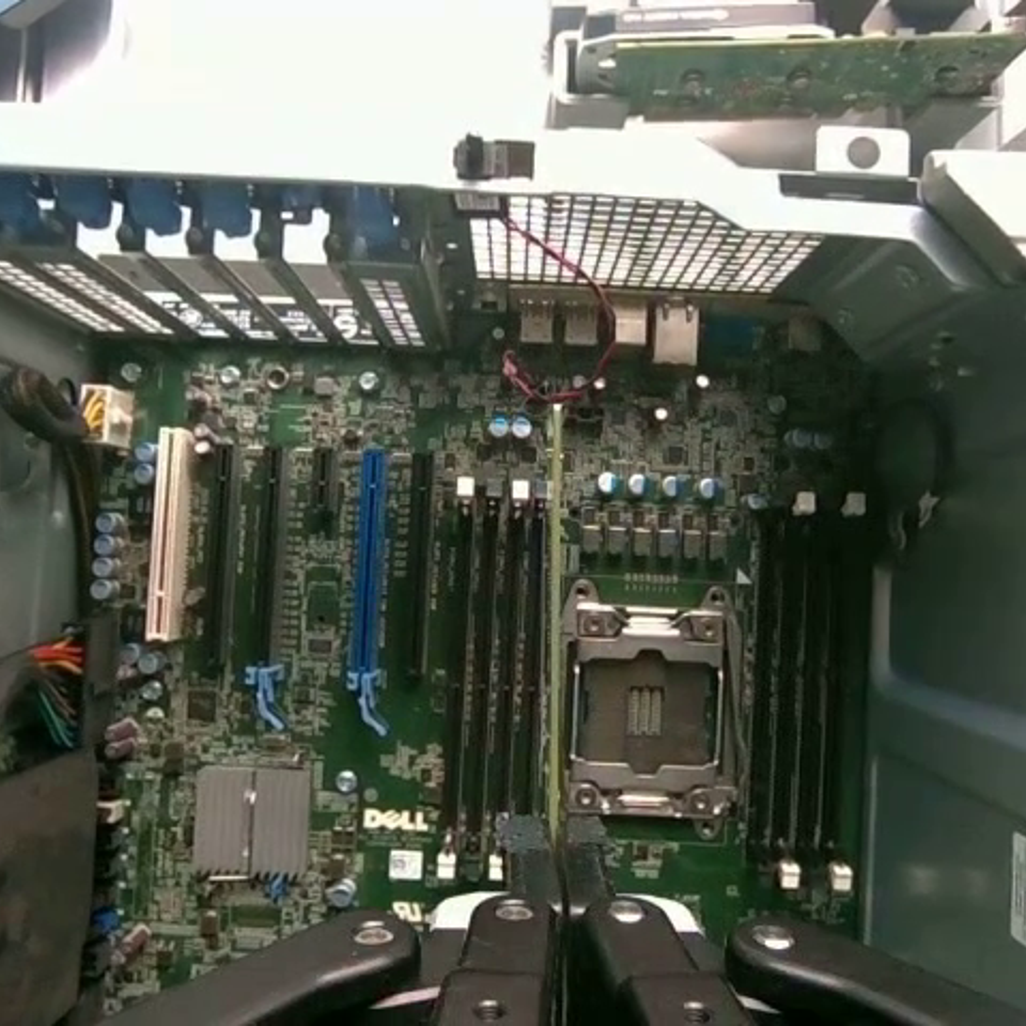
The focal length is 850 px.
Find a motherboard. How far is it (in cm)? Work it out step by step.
Pixel: (434, 603)
Edge pixels: (120, 677), (863, 641)
Apparent span = sqrt((863 - 120)^2 + (677 - 641)^2) = 744 px
Actual span: about 30.4 cm
Depth = focal length * actual span / apparent span = 850 * 30.4 / 744 = 34.7 cm
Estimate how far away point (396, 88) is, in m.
0.373
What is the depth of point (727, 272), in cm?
29.6
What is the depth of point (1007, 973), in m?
0.243
